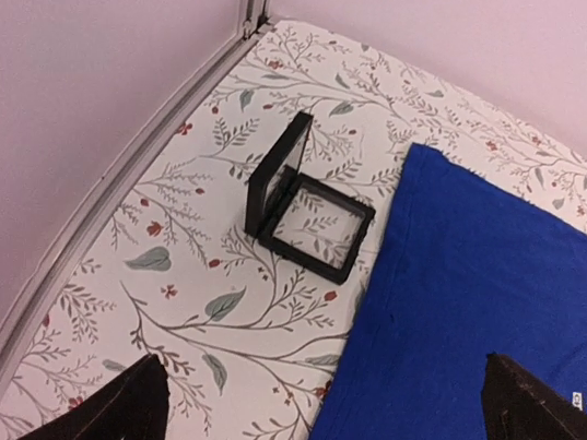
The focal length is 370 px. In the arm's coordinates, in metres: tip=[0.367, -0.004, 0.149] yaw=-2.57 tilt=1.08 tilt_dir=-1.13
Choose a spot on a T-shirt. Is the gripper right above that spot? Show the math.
T-shirt: at (479, 273)
Going straight down, the gripper lands at: (270, 402)
Offset right in the picture ~ 0.168 m
Offset up in the picture ~ 0.102 m
Picture right, in the arm's axes = (cos(yaw), sin(yaw)) = (cos(-2.57), sin(-2.57)) = (-0.841, -0.541)
Picture up, in the arm's axes = (-sin(yaw), cos(yaw)) = (0.541, -0.841)
Move = offset right * picture right + offset up * picture up = 0.168 * (-0.841, -0.541) + 0.102 * (0.541, -0.841) = (-0.086, -0.177) m
Goal = tip + move = (0.367, -0.004) + (-0.086, -0.177) = (0.281, -0.181) m
Length of the move = sqrt((-0.086)**2 + (-0.177)**2) = 0.197 m
Lined up (within 0.02 m)? 0.197 >= 0.02, so no
